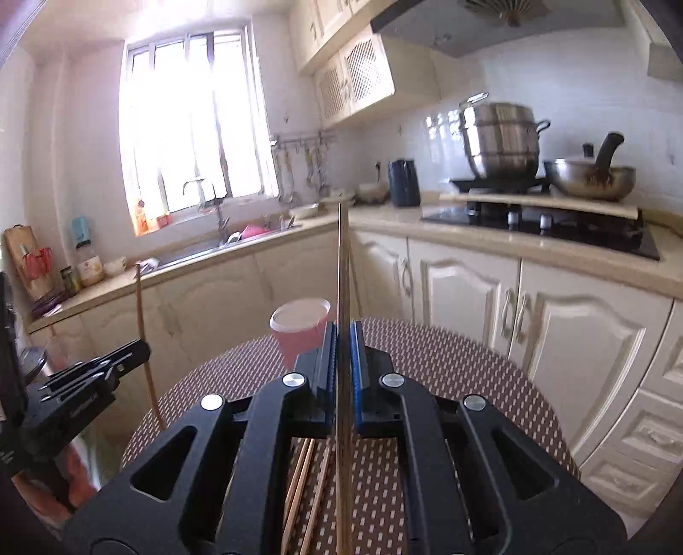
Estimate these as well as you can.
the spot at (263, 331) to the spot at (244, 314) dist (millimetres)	122
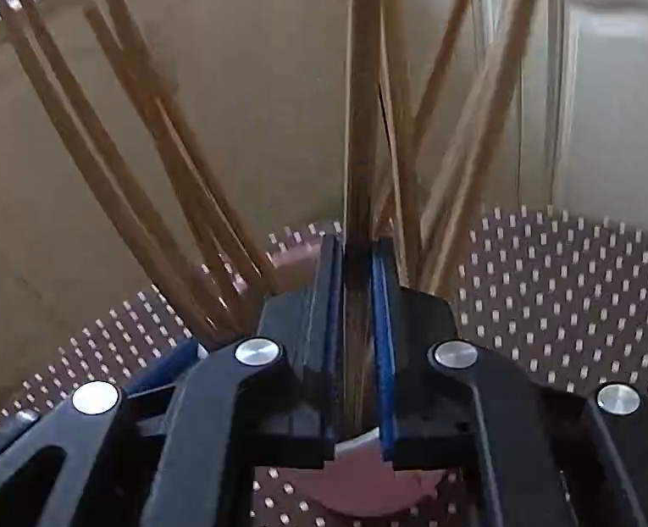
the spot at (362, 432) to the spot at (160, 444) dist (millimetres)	85
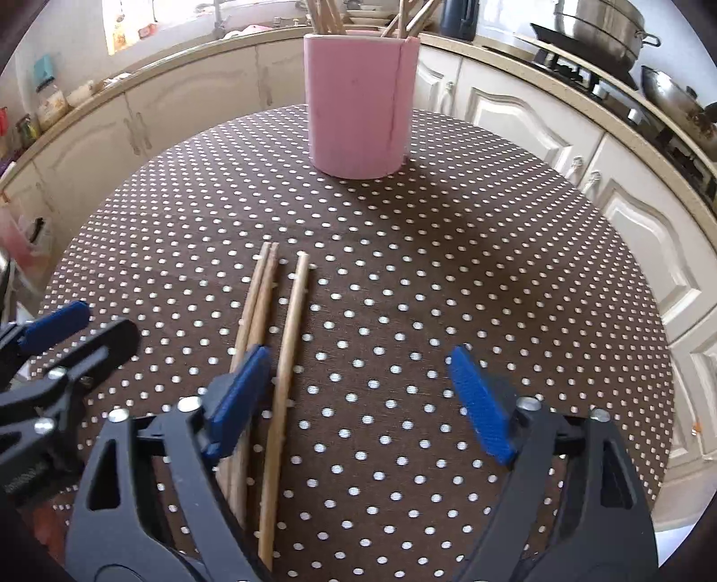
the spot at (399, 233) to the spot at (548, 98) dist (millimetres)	554
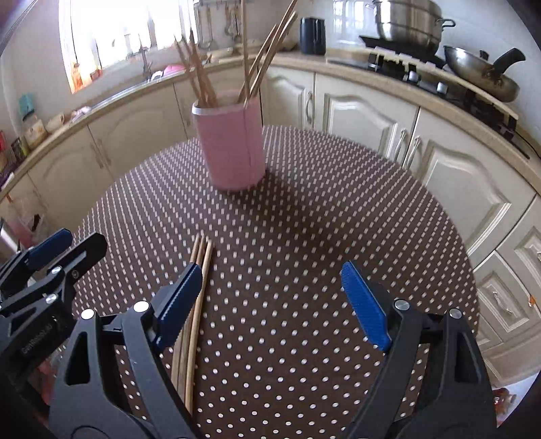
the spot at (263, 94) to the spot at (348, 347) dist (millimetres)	1137
